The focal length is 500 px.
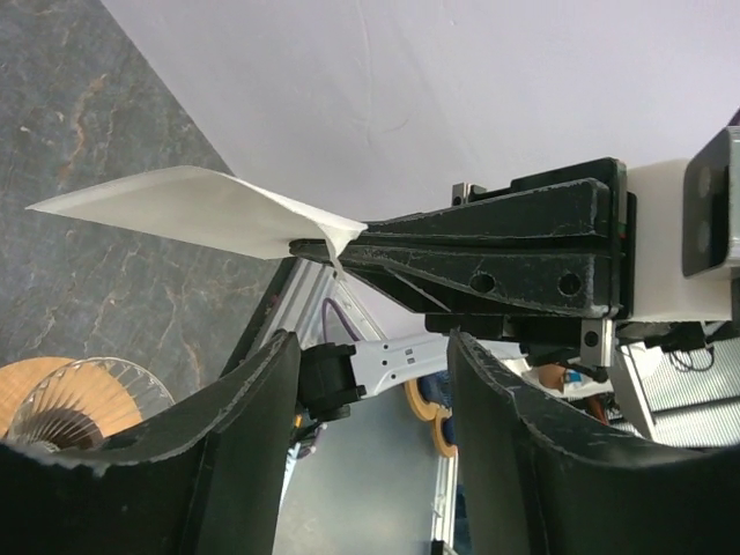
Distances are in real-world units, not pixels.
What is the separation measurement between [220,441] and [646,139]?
2.450 feet

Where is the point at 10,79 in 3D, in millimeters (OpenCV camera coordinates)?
(-355, -196, 495)

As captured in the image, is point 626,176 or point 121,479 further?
point 626,176

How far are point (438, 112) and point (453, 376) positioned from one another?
0.628 meters

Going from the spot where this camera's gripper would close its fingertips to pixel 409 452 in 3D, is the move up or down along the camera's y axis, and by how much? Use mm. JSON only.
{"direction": "down", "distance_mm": 307}

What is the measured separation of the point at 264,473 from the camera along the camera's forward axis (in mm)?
99

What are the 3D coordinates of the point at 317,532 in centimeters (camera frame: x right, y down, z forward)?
(-6.9, 33.6, 65.5)

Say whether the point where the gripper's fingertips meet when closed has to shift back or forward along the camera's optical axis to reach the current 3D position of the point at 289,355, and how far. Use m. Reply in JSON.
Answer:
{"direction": "back", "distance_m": 0.024}

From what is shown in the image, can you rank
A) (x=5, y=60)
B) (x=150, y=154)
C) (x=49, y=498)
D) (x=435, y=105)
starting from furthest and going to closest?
(x=435, y=105) > (x=150, y=154) > (x=5, y=60) > (x=49, y=498)

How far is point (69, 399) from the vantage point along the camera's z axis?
301 millimetres

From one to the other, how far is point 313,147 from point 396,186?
0.139 m

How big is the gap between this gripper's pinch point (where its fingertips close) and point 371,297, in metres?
0.775

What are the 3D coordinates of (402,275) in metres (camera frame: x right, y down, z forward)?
(0.014, -0.001, 0.216)

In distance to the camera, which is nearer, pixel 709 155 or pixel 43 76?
pixel 709 155

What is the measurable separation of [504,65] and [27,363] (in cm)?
60.9

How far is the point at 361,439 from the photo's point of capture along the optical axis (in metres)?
0.807

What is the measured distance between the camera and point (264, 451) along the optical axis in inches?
3.87

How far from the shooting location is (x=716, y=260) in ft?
0.487

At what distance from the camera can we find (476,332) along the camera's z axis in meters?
0.227

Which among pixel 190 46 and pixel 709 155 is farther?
pixel 190 46

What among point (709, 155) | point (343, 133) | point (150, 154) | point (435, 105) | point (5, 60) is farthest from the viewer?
point (343, 133)

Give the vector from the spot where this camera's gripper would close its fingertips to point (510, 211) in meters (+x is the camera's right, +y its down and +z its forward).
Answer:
(0.054, -0.045, 0.045)

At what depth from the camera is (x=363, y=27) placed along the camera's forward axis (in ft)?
2.123

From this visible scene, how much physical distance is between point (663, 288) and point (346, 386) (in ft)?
1.390

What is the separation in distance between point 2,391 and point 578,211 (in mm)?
304

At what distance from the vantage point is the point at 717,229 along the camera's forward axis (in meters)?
0.150

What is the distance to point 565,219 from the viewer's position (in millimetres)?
182
